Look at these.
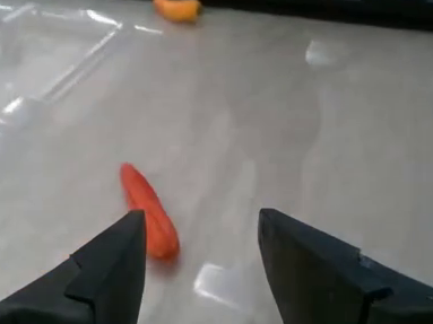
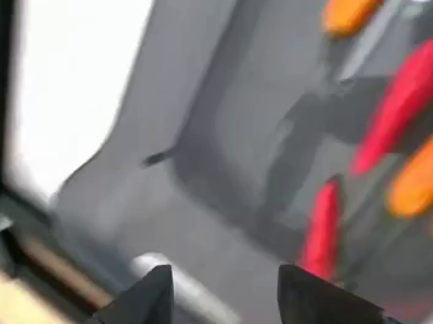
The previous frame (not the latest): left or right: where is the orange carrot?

left

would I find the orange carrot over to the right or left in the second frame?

right

